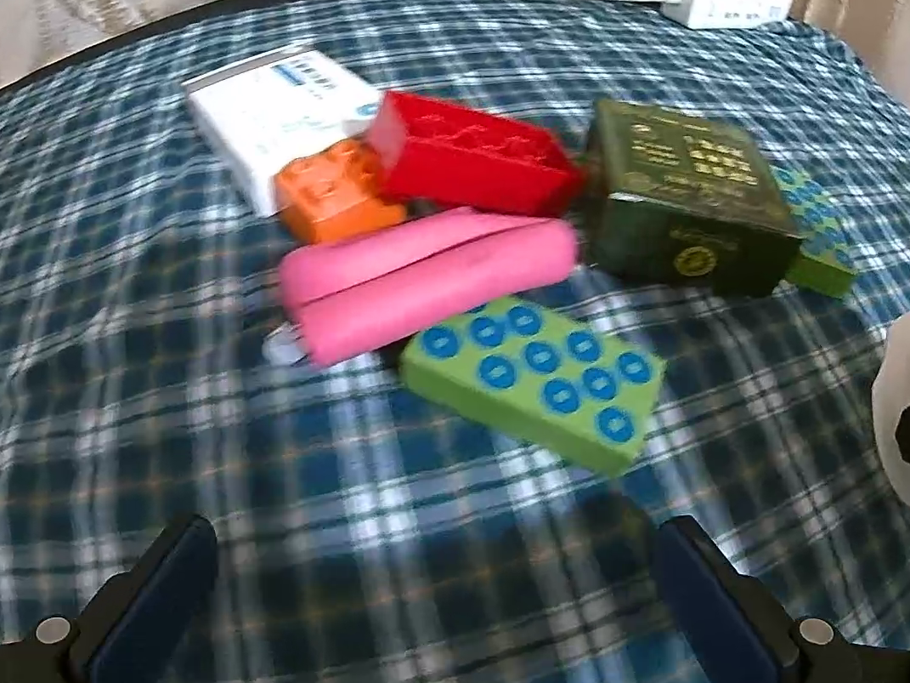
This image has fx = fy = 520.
If my eyes are on the white power strip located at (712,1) and I'm where the camera is, should I glance right or left to spot the green studded block located at (514,366)?
left
To reach the white power strip starting at the green studded block located at (514,366), which would be the wrong way to move in the image, right or left?
left
Turning the image 90 degrees clockwise, in which half would the dark green box located at (684,196) land, bottom or top?
bottom
Going by the picture, should the dark green box located at (684,196) be shifted right or left to make it more off-centre?
right
